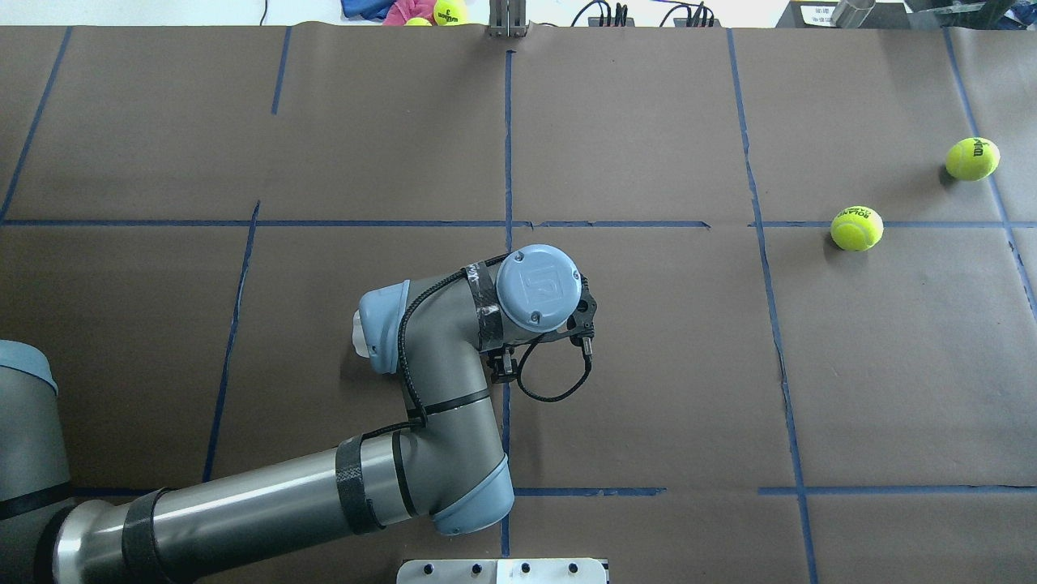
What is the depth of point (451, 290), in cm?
49.3
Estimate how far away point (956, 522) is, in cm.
75.1
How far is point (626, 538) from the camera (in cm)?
73.7
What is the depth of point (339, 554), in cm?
72.8
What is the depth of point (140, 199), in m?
0.902
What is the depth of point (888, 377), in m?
0.817
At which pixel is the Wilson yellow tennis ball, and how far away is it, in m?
(970, 158), 0.892 m
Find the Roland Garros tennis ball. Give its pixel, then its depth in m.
(854, 228), 0.836 m
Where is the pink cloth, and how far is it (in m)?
(403, 10), 1.159 m
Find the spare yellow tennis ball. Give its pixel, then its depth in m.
(446, 12), 1.118 m
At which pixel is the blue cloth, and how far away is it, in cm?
(353, 10), 117.3 cm
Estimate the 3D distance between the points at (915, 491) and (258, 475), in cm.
81.0
